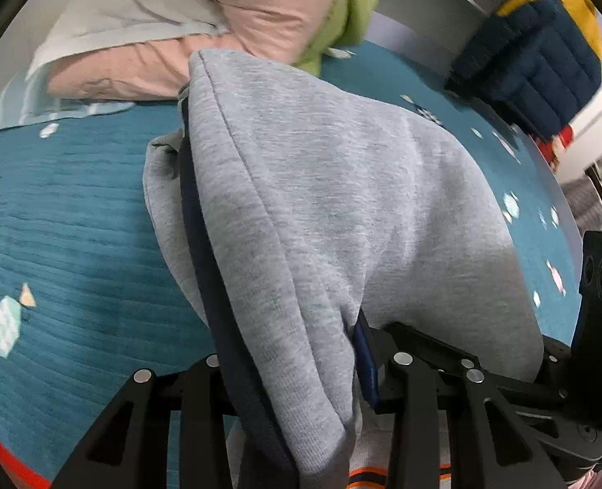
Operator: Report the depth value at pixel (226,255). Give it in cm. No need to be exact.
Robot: Close to 6 cm.
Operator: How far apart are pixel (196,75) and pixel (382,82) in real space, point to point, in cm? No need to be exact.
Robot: Somewhere around 62 cm.
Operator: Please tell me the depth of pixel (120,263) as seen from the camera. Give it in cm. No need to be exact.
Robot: The depth is 20 cm.
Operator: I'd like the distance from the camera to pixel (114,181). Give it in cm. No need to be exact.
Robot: Depth: 23 cm.
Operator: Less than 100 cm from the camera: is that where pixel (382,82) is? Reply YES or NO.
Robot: YES.
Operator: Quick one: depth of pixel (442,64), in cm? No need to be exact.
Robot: 69 cm from the camera.
